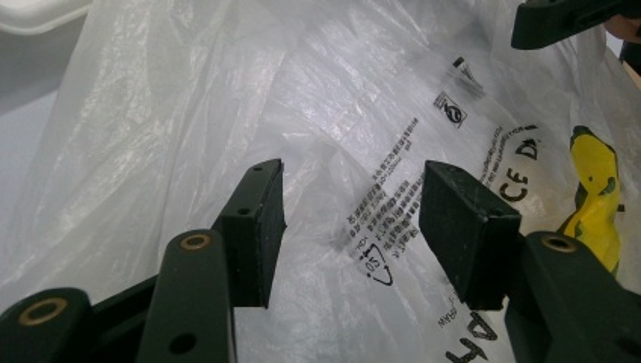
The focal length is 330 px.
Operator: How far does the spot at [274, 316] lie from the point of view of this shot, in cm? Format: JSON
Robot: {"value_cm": 11.6}
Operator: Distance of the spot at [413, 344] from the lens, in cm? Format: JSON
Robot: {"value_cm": 12.7}
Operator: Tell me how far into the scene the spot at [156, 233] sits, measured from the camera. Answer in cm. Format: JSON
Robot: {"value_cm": 11.5}
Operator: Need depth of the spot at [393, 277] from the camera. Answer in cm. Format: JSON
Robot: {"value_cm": 13.3}
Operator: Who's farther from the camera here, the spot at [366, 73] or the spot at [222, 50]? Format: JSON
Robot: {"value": "spot at [366, 73]"}
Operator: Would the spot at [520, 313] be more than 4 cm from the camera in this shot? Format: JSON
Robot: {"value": true}
